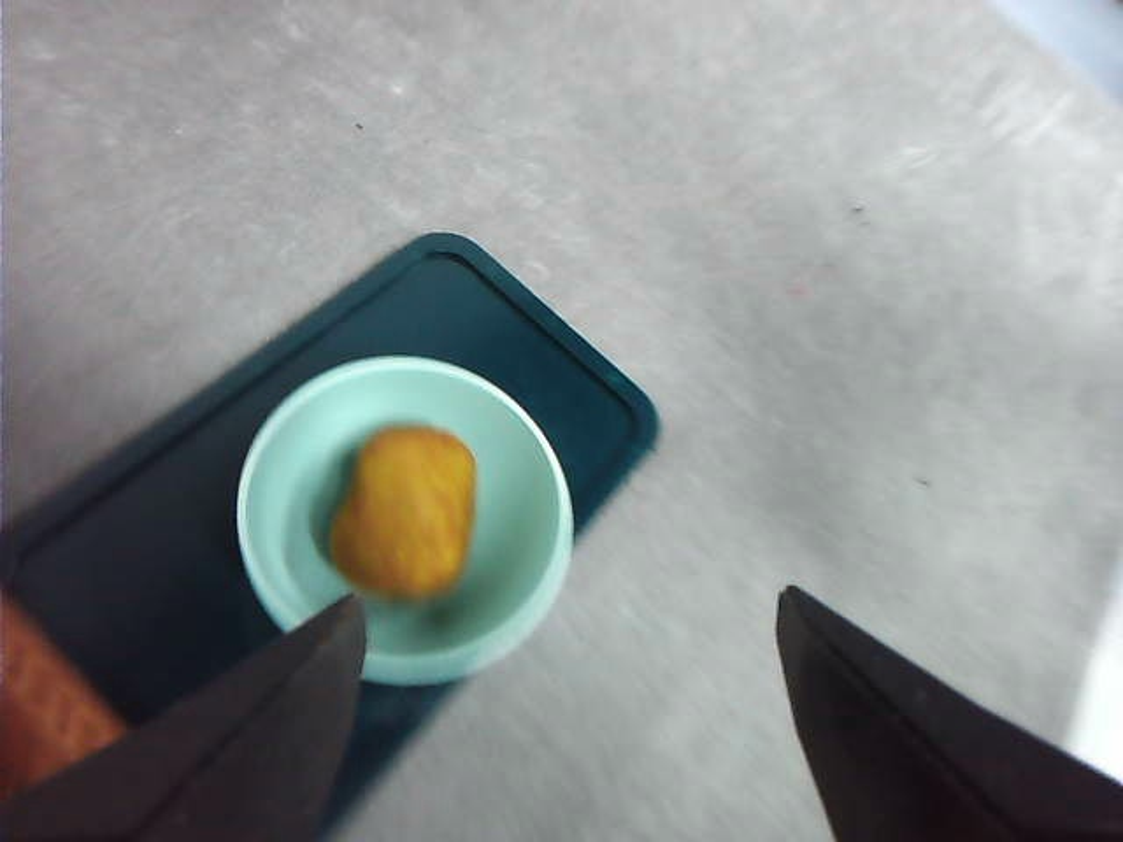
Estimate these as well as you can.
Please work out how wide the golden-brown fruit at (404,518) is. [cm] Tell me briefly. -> Best guess: 5 centimeters.
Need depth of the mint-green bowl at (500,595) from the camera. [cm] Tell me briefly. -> 32 centimeters, roughly.
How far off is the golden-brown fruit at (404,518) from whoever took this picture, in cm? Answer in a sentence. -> The golden-brown fruit at (404,518) sits about 30 centimeters away.
